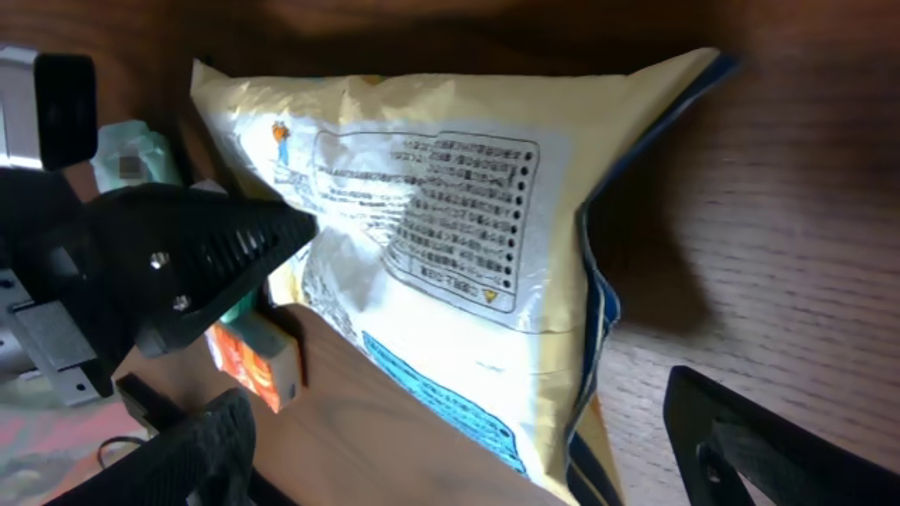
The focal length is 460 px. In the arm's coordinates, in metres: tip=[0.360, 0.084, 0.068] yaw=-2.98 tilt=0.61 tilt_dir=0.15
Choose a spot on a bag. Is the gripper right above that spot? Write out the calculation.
Bag: pixel (450, 226)
Where the gripper would land: (482, 379)
Offset right in the image ≈ -0.014 m
Offset up in the image ≈ 0.034 m
Image right, in the arm's axes = (cos(yaw), sin(yaw)) = (cos(-2.98), sin(-2.98)) = (-0.987, -0.161)
Image up, in the arm's axes = (-sin(yaw), cos(yaw)) = (0.161, -0.987)
Move = offset right × image right + offset up × image up = -0.014 × (-0.987, -0.161) + 0.034 × (0.161, -0.987) = (0.019, -0.031) m
Target = tip + move = (0.360, 0.084) + (0.019, -0.031) = (0.379, 0.053) m
Length of the move = √(0.019² + (-0.031)²) = 0.036 m
Lined up (within 0.02 m)? 0.036 ≥ 0.02, so no
